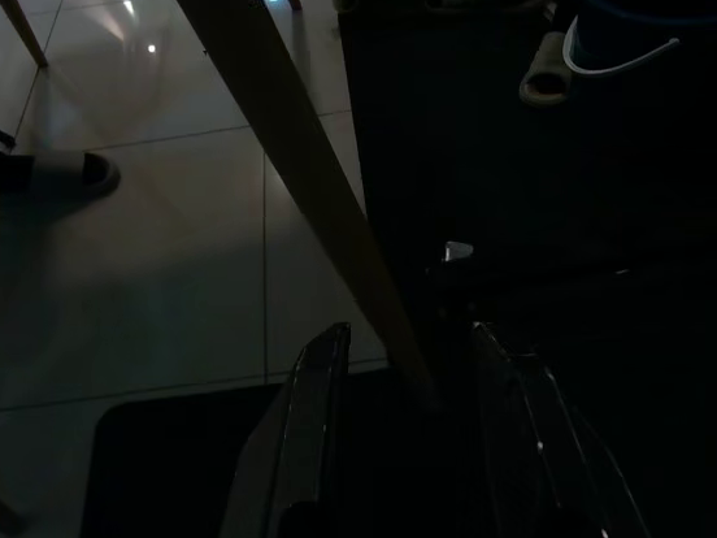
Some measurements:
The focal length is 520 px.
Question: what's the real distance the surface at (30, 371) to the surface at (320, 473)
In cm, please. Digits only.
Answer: 97.3

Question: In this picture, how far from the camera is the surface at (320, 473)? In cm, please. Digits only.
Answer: 6.8

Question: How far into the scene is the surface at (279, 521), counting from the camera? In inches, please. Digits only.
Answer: 2.5

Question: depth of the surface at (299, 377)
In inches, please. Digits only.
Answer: 3.3

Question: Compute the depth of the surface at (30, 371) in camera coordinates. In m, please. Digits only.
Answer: 0.867

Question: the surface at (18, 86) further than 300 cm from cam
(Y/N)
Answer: N.

